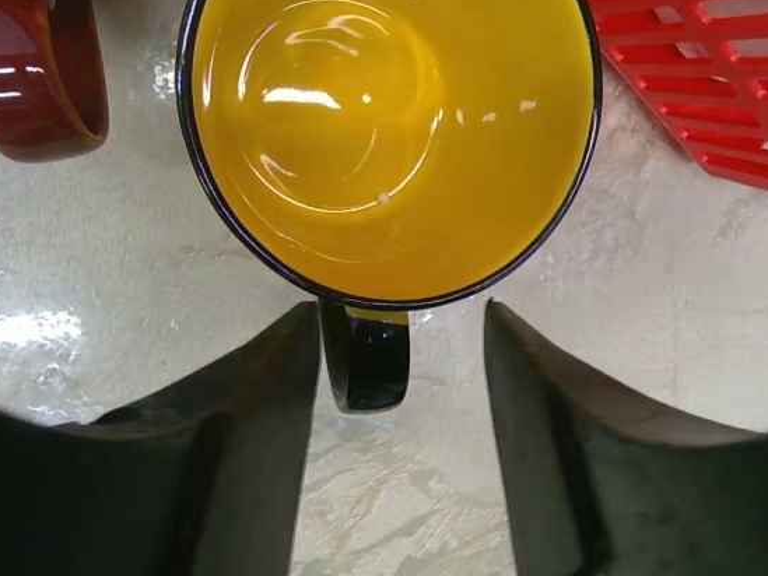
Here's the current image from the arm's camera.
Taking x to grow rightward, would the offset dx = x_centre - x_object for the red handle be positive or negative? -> positive
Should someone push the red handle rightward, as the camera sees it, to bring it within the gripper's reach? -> yes
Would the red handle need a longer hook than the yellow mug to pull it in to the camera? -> no
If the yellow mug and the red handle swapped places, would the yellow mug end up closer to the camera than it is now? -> yes
